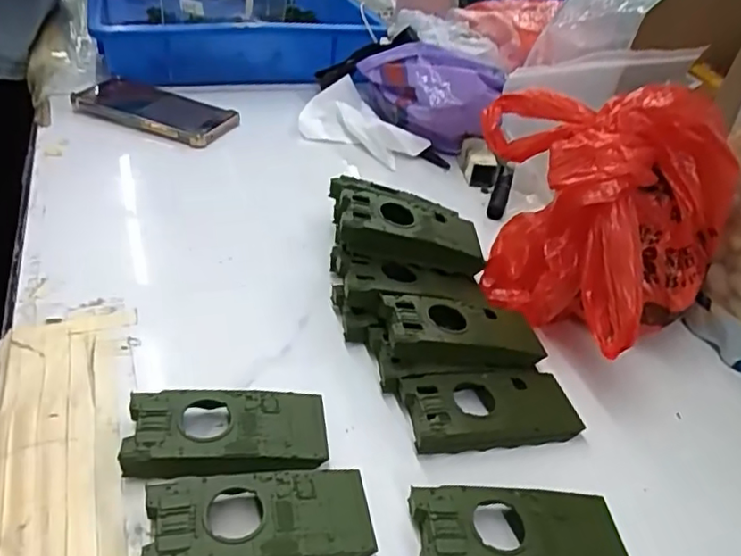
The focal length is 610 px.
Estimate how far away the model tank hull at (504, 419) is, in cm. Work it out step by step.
Opposite edges: (410, 417), (569, 401)
Actual size ≈ 9.7 cm
Size in pixels = √((569 - 410)² + (417 - 401)²) = 160 px
Depth = focal length · actual size / size in pixels = 610 · 9.7 / 160 = 37.0 cm
